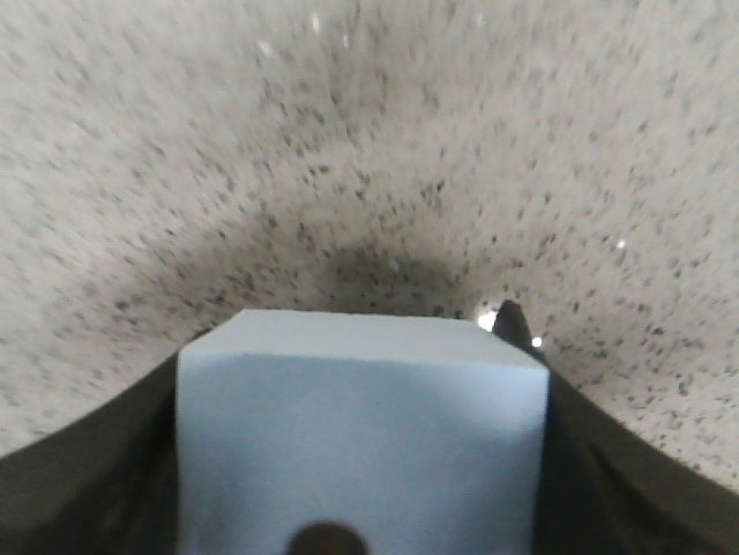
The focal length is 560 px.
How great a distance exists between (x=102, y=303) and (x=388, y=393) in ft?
0.361

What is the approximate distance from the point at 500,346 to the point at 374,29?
100mm

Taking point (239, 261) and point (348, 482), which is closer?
point (348, 482)

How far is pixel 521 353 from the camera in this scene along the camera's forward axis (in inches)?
3.86

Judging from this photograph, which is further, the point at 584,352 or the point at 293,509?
the point at 584,352

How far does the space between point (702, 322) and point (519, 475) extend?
0.105m

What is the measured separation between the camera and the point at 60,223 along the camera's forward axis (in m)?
0.162

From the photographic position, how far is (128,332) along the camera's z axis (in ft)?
0.534

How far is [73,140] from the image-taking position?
0.161m

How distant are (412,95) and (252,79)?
0.046 m

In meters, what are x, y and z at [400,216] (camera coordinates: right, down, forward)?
(0.008, -0.010, 0.162)

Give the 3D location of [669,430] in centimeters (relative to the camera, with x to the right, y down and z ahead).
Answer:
(8.6, 5.1, 16.4)

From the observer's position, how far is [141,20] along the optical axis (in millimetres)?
160

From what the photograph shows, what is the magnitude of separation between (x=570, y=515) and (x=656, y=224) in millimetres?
107

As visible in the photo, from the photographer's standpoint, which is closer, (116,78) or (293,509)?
(293,509)

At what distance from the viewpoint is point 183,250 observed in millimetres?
162

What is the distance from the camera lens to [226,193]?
0.162m

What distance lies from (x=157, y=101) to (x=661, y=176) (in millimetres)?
144

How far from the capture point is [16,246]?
6.37 inches

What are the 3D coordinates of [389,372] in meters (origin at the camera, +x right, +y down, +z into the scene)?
(0.003, 0.018, 0.086)

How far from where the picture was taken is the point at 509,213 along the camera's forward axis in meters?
0.162
